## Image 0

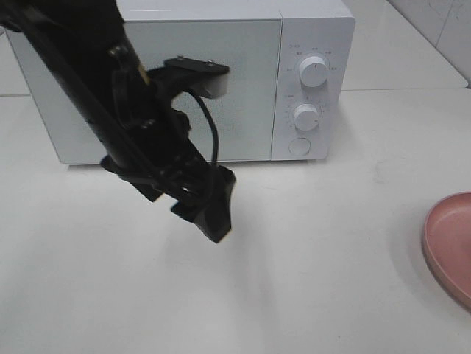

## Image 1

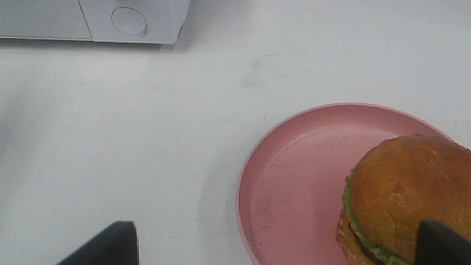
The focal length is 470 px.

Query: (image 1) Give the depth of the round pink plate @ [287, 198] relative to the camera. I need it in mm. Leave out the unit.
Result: 408
